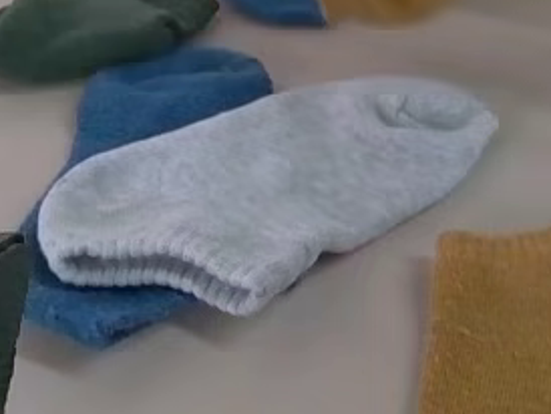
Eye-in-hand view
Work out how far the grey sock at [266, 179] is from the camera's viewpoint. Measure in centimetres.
27.4 centimetres.

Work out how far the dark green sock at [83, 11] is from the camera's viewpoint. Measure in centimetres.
34.9 centimetres.

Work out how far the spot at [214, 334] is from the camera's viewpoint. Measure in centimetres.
23.6 centimetres.

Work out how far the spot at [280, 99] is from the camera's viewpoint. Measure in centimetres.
31.1 centimetres.

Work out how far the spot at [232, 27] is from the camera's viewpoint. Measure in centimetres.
37.6 centimetres.

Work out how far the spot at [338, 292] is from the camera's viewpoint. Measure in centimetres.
25.4 centimetres.

